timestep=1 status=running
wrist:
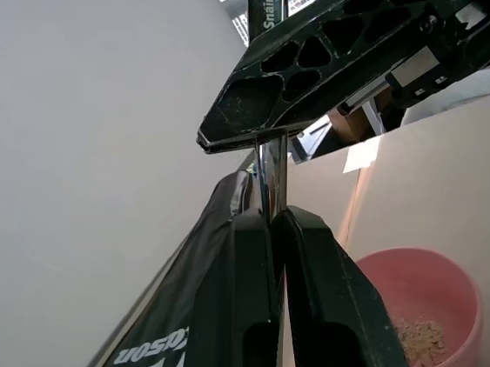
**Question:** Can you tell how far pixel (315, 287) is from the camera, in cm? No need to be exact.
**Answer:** The camera is 6 cm from pixel (315, 287).

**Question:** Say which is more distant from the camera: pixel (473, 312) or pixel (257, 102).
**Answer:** Pixel (473, 312).

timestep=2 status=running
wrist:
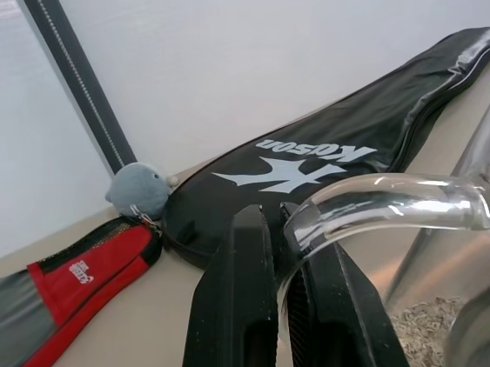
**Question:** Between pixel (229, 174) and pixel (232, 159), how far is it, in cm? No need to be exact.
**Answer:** Just about 4 cm.

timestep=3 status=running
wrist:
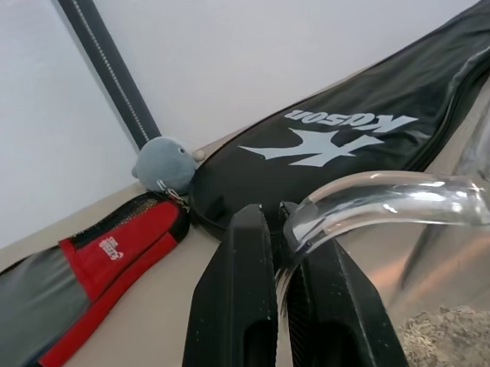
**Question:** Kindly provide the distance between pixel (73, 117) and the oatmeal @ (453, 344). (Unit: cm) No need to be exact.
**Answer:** ~65 cm

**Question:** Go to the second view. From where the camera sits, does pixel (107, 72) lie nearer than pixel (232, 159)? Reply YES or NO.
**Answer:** NO

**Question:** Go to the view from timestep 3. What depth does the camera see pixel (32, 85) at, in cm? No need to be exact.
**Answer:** 59 cm, roughly.

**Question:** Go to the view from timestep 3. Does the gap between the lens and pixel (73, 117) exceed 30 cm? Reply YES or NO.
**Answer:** YES

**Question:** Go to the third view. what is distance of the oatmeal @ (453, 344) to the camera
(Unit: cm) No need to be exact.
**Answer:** Looks like 15 cm.

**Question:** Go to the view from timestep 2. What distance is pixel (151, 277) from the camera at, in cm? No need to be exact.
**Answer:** 32 cm or so.

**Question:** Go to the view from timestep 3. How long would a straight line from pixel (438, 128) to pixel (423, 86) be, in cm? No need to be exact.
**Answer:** Roughly 7 cm.

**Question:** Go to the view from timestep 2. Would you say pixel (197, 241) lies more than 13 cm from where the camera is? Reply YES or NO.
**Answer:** YES

